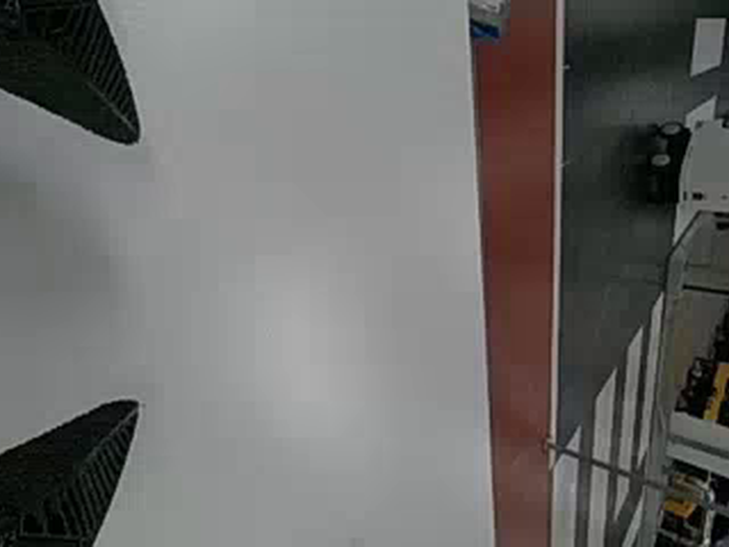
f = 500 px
Between pixel [418, 215] and pixel [156, 456], the one that lies farther from the camera is pixel [418, 215].
Between pixel [465, 358] and pixel [531, 178], the one that lies farther from the camera is pixel [531, 178].
Between pixel [215, 206] and pixel [543, 53], the one that lies farther from the camera is pixel [543, 53].
Pixel [156, 456] and pixel [215, 206] sit about 0.13 m from each other.
